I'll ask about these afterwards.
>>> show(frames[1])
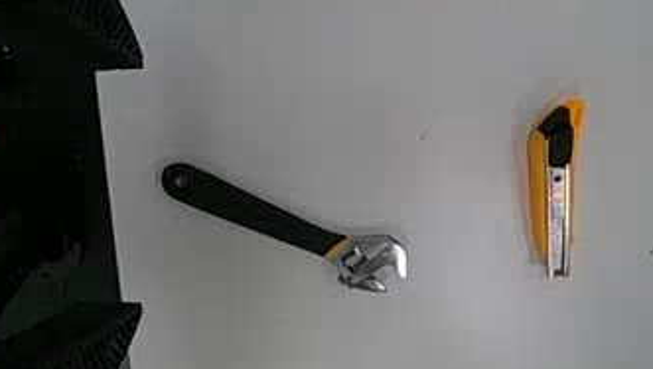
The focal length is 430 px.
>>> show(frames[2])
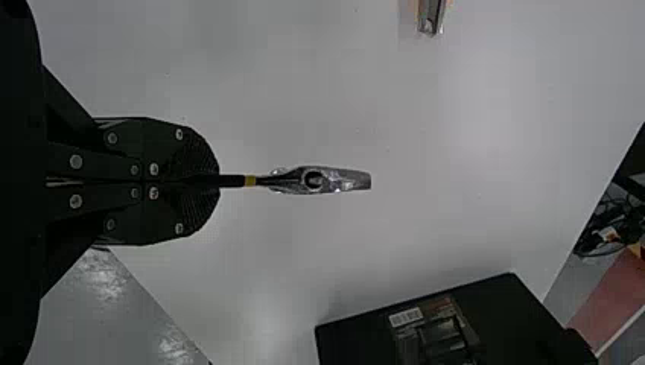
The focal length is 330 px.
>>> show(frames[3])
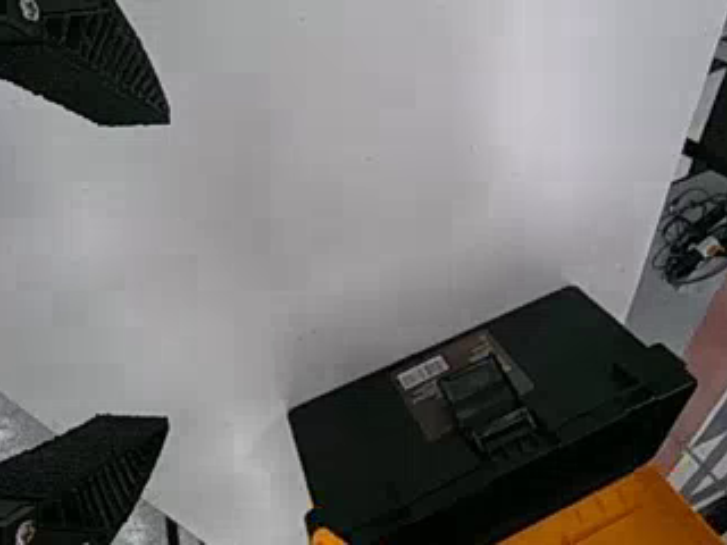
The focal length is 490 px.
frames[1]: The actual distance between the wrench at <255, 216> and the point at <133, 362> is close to 15.5 cm.
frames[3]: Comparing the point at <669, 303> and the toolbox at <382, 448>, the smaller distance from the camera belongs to the toolbox at <382, 448>.
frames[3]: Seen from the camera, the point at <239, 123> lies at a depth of 28.2 cm.
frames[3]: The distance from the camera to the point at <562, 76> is 35.0 cm.
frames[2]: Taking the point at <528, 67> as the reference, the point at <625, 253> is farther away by 200.7 cm.
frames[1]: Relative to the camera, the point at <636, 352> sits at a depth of 45.3 cm.
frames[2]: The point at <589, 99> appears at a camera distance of 33.5 cm.
